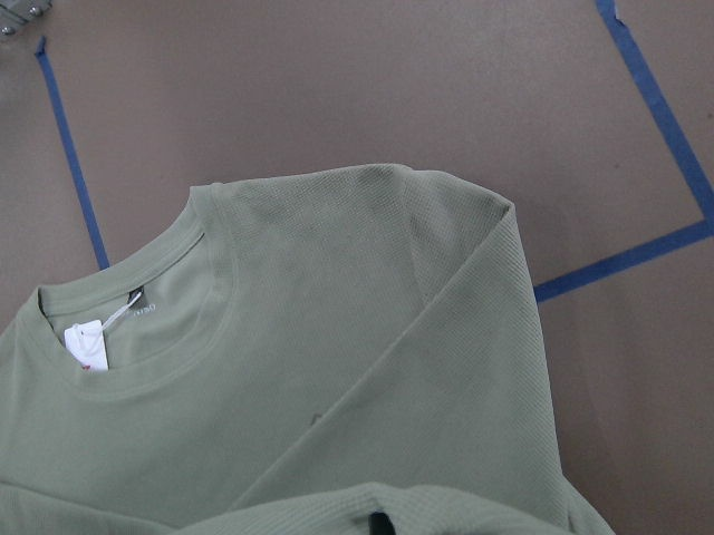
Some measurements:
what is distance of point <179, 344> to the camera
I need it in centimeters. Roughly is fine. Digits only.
38
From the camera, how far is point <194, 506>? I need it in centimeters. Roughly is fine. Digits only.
37
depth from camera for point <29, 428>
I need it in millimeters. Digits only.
419
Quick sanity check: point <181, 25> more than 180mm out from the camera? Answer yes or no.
Yes
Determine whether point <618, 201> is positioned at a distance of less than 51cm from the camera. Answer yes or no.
Yes
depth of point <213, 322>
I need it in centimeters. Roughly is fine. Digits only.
38
